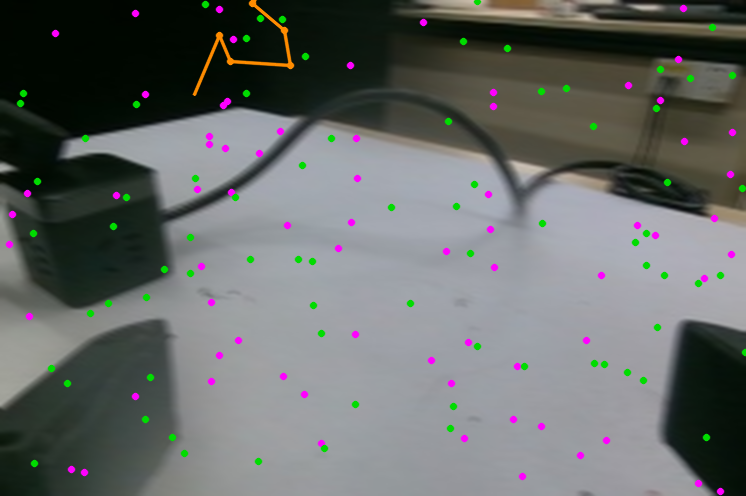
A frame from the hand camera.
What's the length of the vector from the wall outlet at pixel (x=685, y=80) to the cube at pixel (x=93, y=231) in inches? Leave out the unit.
53.2
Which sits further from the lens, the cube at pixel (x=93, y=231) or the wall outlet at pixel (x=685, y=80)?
wall outlet
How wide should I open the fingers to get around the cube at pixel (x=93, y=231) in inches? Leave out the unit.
2.8
